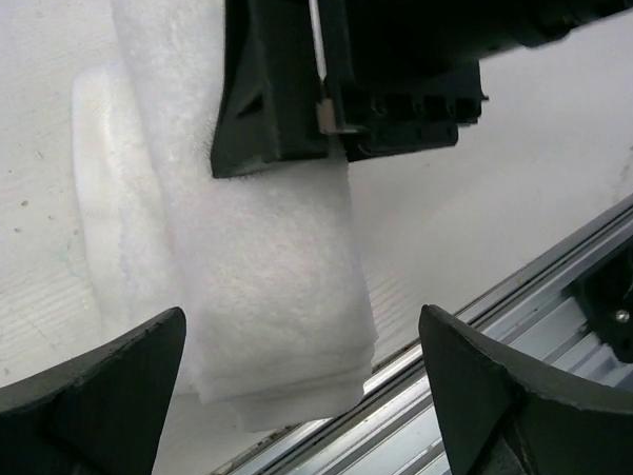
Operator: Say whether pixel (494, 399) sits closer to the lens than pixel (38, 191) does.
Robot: yes
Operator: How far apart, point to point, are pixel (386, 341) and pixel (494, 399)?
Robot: 0.184 m
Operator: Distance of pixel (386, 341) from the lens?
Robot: 0.264 m
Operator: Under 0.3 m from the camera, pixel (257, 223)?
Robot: yes
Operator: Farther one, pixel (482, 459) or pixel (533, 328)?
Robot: pixel (533, 328)
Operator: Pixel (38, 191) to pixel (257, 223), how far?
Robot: 0.152 m
